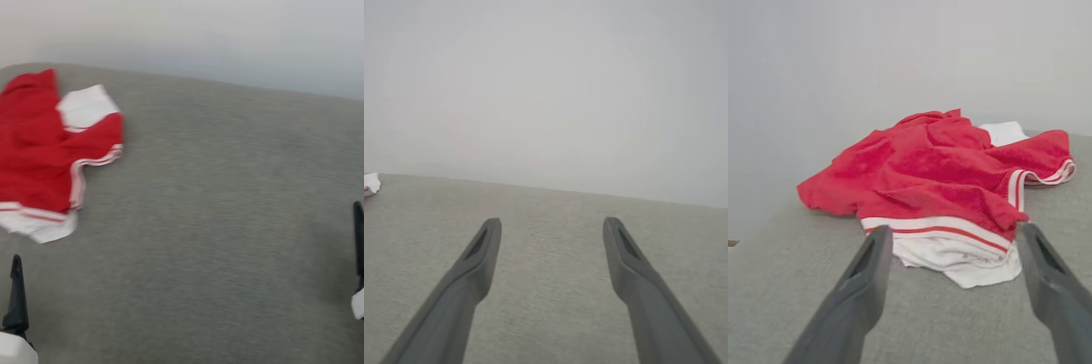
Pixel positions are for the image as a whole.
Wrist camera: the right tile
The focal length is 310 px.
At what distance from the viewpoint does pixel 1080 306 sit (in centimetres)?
6.5

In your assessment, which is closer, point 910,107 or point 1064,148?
point 1064,148

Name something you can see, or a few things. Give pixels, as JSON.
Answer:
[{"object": "garment", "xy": [939, 183]}]

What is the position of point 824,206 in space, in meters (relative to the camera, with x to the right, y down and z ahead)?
(-0.084, 0.025, 0.324)

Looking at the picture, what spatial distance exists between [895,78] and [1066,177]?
0.410m

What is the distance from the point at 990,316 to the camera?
213 mm

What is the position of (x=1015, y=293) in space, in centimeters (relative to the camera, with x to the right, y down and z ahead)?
(7.8, 8.4, 22.3)

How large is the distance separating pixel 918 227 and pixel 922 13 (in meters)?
0.425

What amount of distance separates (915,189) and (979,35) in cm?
38.2

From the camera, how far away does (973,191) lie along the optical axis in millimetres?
244

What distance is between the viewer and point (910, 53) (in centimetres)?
58.1

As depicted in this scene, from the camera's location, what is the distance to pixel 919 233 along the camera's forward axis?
10.23 inches

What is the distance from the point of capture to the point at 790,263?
293 millimetres

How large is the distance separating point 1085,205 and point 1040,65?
0.320m

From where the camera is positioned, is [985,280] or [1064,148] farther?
[1064,148]

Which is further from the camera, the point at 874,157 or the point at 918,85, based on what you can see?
the point at 918,85

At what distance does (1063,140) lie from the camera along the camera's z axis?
335 mm

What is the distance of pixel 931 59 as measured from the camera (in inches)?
22.53
